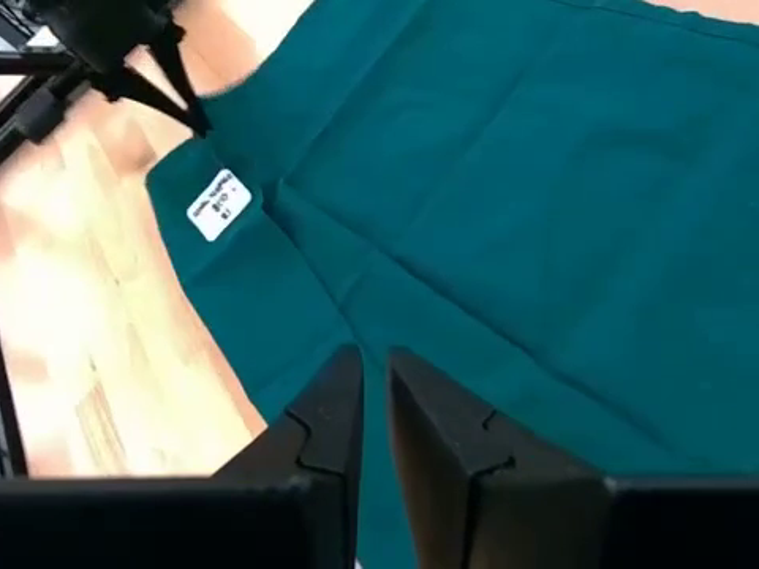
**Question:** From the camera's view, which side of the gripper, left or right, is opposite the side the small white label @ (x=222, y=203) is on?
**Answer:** right

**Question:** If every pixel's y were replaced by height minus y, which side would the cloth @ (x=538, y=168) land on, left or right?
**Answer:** right

